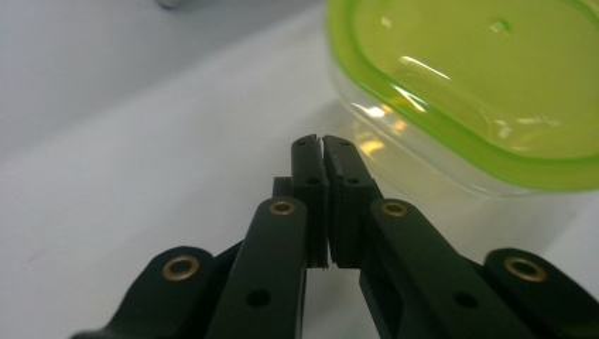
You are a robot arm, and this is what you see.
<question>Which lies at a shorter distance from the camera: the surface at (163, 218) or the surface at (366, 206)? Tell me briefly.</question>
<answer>The surface at (366, 206), it seems.</answer>
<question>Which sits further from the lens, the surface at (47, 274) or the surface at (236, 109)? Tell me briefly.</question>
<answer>It would be the surface at (236, 109).</answer>
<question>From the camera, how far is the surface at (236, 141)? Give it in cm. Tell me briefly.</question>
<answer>Around 13.6 cm.</answer>
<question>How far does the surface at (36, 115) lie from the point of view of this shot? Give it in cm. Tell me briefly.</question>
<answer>Looks like 13.7 cm.</answer>
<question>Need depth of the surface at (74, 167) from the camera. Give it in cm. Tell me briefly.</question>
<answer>12.7 cm, roughly.</answer>
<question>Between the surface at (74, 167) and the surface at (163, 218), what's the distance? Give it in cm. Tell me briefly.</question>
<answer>That's roughly 4.6 cm.</answer>
